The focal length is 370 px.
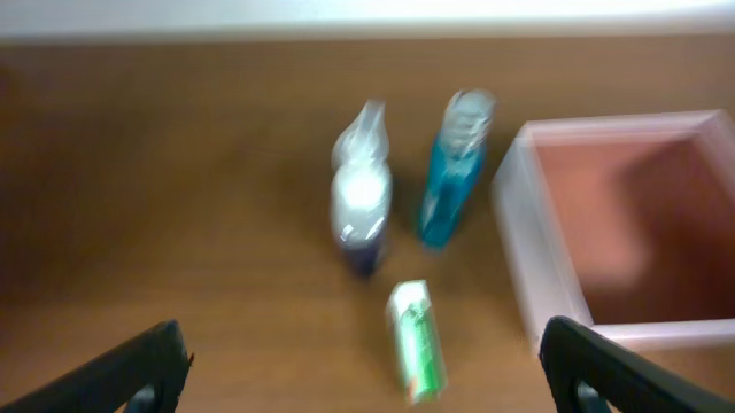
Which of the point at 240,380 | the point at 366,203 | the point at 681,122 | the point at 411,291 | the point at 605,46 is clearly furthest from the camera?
the point at 605,46

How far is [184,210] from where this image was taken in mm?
421

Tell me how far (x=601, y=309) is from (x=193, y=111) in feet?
1.744

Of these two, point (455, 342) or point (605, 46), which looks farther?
point (605, 46)

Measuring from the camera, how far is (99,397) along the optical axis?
0.066 m

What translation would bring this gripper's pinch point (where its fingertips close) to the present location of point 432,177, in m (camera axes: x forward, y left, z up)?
(0.214, -0.052, 0.059)

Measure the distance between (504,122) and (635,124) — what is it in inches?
5.89

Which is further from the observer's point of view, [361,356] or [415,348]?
[361,356]

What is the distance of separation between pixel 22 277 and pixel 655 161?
693 mm

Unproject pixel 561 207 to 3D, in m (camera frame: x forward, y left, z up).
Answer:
(0.421, -0.216, 0.001)

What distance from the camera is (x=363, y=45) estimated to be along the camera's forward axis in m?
0.555

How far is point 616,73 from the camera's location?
1.716ft

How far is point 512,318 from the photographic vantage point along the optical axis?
36.2cm

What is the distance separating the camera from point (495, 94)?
1.657 ft

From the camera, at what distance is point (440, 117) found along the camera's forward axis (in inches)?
19.10

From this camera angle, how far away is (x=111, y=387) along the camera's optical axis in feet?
0.224

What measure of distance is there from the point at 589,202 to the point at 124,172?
54.9 cm

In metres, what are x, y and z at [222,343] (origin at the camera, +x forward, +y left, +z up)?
(0.352, 0.140, -0.129)

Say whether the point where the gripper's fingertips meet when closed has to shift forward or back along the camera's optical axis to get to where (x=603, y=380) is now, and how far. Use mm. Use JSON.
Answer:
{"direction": "back", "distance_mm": 23}

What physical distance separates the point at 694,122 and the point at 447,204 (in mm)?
262

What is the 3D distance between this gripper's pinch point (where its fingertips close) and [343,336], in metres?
0.275

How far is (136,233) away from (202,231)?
7.4cm

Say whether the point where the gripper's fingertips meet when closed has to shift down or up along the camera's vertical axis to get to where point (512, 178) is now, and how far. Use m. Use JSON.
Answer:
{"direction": "up", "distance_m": 0.064}

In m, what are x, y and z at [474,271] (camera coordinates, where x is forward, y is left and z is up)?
(0.385, -0.108, -0.066)

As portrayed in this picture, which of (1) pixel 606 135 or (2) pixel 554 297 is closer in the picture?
(2) pixel 554 297

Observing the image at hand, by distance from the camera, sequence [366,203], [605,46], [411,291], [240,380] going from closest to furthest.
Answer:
1. [366,203]
2. [411,291]
3. [240,380]
4. [605,46]

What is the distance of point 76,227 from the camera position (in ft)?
1.348
